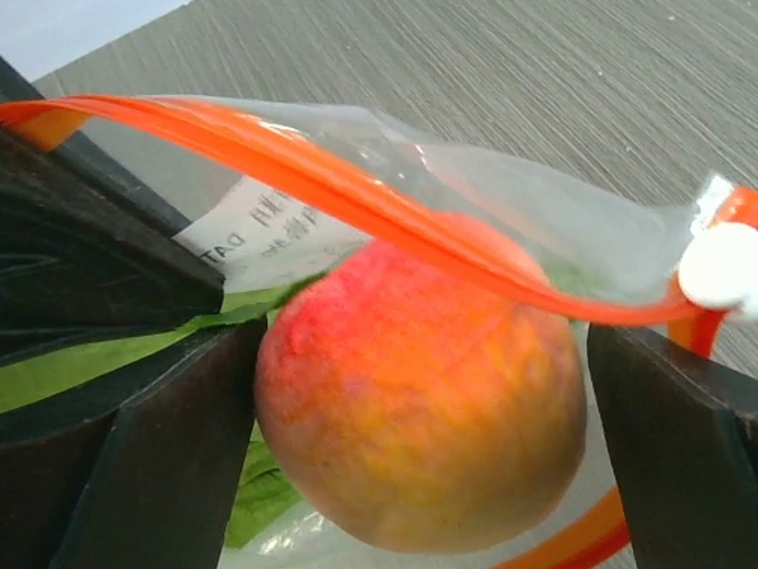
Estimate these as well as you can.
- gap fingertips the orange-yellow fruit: 4 cm
